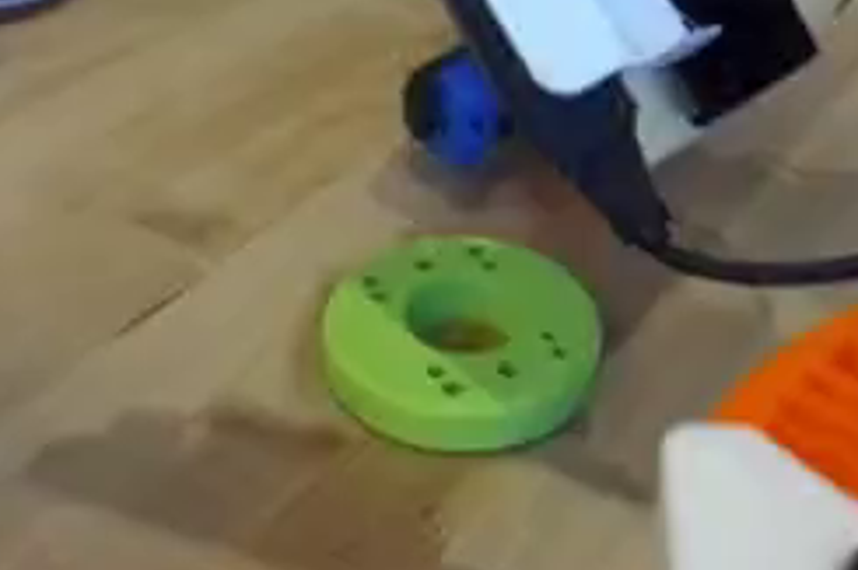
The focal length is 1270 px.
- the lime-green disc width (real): 9 cm
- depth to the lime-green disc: 42 cm
